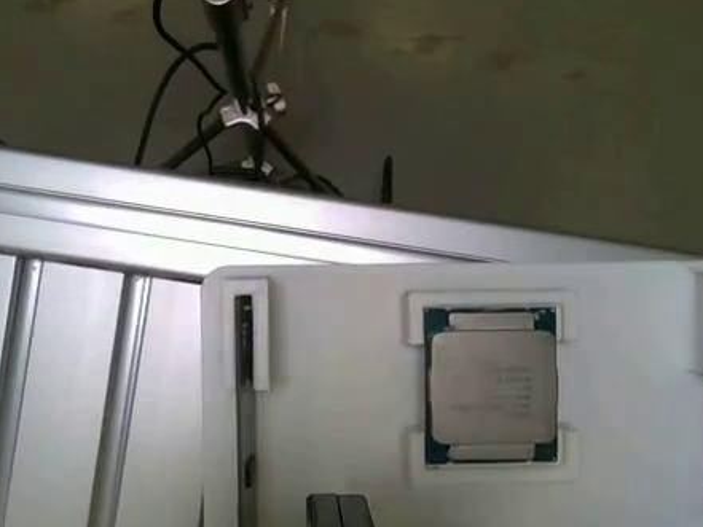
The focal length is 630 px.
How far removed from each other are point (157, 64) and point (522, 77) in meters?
0.65

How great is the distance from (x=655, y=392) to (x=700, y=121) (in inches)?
44.81

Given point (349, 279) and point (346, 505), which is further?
point (349, 279)

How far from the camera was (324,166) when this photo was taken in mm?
1094

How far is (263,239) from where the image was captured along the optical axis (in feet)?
0.74

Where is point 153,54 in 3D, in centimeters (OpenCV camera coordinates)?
(-34.4, -36.3, 107.1)

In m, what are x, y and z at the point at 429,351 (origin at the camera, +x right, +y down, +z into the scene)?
(0.025, 0.029, 0.211)

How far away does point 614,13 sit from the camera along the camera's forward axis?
119.2 cm

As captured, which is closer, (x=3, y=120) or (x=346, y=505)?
(x=346, y=505)

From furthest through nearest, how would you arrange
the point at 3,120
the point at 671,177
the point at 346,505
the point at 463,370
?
the point at 671,177, the point at 3,120, the point at 463,370, the point at 346,505

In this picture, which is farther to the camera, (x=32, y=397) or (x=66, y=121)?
(x=66, y=121)

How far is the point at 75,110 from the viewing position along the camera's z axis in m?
1.04

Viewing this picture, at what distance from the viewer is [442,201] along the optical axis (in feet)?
3.67

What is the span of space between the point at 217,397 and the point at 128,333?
0.04 metres

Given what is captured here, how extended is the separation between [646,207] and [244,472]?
3.715 ft

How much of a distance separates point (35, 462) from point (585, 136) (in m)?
1.13

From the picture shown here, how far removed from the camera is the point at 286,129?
1.09 metres

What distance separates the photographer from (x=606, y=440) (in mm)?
229

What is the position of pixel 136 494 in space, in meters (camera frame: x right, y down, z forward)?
(-0.078, 0.084, 0.218)

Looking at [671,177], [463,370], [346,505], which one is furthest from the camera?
[671,177]

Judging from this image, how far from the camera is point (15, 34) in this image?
3.421 feet

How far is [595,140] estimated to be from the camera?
116.6 centimetres

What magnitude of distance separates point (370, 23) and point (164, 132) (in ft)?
1.35
